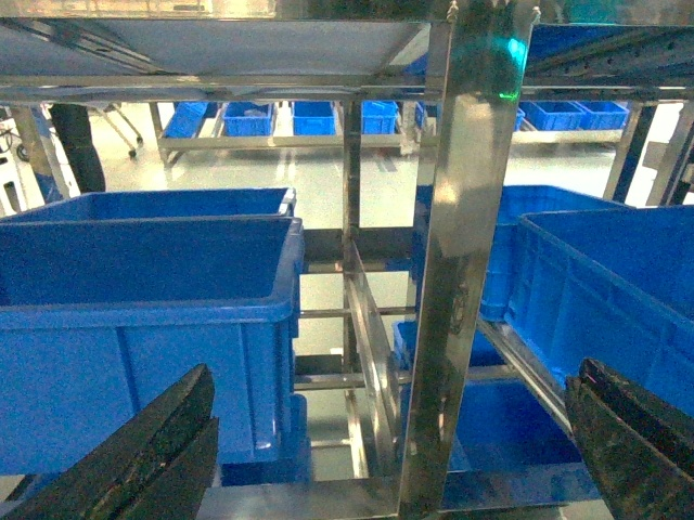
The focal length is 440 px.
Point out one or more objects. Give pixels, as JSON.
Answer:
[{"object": "shelf", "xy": [461, 261]}]

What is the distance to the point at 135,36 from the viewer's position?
31.0cm

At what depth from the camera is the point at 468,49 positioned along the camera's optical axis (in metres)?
0.20

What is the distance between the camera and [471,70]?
0.20m

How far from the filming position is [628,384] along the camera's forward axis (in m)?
0.09

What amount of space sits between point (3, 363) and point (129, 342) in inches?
4.17

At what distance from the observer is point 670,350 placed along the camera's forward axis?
36.4 centimetres

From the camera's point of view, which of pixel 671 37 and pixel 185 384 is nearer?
pixel 185 384

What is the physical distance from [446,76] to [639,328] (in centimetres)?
32.5

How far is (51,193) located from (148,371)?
0.81 meters

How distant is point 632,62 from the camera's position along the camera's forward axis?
0.47 metres

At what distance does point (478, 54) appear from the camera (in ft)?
0.66

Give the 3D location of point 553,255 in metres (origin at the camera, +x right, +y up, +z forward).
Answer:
(0.241, 0.020, 0.539)

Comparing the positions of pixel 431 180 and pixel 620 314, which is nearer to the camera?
pixel 431 180

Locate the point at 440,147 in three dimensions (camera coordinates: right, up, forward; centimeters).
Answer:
(4.2, 6.2, 22.2)

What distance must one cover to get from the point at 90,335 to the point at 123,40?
0.762 ft

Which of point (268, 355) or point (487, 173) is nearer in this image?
point (487, 173)

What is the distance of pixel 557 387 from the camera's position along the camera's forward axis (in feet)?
1.77
